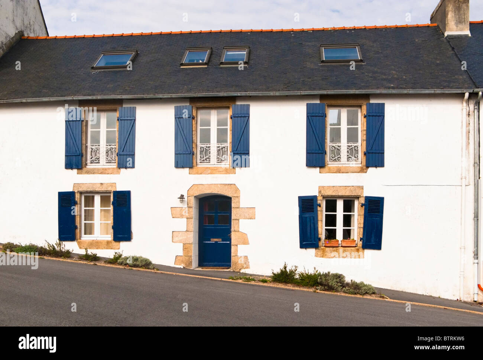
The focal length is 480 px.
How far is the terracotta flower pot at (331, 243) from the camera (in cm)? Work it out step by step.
Edges: (324, 243), (338, 243)
Actual span ~ 33.7 cm
Span in the image = 338 - 324 = 14 px
Distance from the camera = focal length * actual span / span in the image = 480 * 33.7 / 14 = 1155.4 cm
